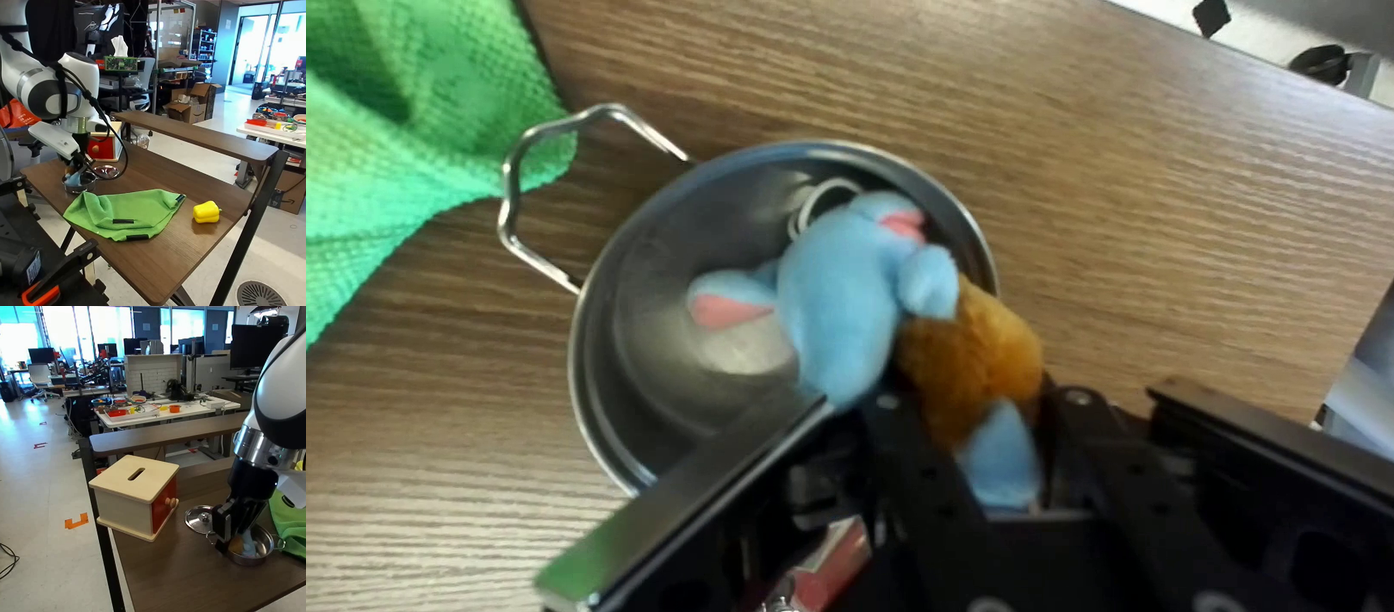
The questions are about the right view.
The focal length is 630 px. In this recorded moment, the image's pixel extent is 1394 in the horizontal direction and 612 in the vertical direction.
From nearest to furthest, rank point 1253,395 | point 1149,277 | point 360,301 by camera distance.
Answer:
point 360,301 → point 1149,277 → point 1253,395

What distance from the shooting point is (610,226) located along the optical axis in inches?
6.22

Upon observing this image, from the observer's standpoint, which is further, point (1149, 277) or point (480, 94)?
point (1149, 277)

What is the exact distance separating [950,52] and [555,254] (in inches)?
4.44

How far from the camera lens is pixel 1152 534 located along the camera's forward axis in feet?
0.289

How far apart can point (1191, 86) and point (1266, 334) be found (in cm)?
10.2

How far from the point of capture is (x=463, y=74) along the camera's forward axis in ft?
0.403

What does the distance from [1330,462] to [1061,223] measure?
105mm

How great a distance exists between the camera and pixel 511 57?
0.422 ft

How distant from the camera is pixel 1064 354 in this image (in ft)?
0.695

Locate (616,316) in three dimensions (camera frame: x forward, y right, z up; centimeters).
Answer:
(16.1, -5.9, -0.3)

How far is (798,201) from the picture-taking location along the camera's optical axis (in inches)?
6.46

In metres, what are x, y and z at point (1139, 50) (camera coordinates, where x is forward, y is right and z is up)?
(0.178, 0.081, 0.072)

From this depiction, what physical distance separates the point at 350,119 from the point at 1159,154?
0.200m

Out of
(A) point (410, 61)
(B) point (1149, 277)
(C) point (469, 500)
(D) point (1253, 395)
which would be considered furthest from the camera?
(D) point (1253, 395)

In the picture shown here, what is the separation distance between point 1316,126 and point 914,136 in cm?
13.7

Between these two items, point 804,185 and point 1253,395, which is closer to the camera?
point 804,185

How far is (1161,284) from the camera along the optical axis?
0.694 ft

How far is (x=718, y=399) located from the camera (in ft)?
0.577

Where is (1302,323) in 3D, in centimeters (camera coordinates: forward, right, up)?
(23.5, 16.8, -0.6)

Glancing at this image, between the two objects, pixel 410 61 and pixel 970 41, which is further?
pixel 970 41

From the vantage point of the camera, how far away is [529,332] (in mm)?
163
